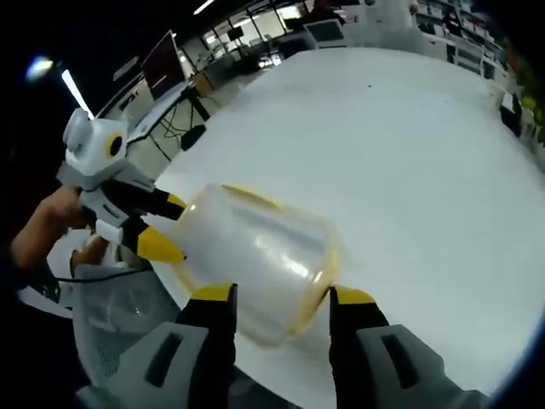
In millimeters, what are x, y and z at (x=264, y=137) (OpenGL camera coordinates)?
(-31, 139, -342)

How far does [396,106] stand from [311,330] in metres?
0.402

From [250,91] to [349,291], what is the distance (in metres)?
0.676

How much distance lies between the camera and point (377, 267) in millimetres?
158

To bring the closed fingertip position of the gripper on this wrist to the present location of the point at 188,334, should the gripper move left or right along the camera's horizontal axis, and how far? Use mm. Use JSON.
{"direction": "left", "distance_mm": 46}

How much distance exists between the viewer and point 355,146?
0.248 metres

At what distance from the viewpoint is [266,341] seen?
155 millimetres

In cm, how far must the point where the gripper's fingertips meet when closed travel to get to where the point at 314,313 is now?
6.4

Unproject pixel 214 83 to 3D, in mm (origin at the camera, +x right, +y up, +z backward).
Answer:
(-1687, 3170, -3618)

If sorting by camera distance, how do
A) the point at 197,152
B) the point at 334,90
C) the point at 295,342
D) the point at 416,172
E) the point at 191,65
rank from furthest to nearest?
the point at 191,65, the point at 197,152, the point at 334,90, the point at 416,172, the point at 295,342

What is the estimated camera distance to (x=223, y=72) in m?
3.586

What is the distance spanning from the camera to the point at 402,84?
30.1 centimetres

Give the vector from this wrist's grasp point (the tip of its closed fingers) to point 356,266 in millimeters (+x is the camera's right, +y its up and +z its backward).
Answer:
(68, -6, -41)

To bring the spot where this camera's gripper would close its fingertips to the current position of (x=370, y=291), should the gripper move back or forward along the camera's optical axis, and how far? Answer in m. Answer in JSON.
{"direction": "forward", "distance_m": 0.022}

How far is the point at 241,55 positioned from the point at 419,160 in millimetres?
5182

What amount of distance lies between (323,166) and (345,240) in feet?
0.376

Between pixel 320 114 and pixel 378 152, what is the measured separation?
0.155 m

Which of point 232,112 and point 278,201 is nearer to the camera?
point 278,201

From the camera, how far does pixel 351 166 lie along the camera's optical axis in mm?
233

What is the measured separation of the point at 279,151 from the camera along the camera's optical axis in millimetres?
302

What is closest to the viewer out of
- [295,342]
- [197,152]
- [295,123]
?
[295,342]

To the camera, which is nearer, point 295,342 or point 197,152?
point 295,342

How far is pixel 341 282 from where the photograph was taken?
6.52 inches

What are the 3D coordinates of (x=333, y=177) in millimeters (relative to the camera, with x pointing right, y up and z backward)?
(72, 40, -235)

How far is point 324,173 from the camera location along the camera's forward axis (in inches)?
9.59

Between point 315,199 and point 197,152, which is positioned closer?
point 315,199

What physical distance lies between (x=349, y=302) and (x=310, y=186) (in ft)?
0.587
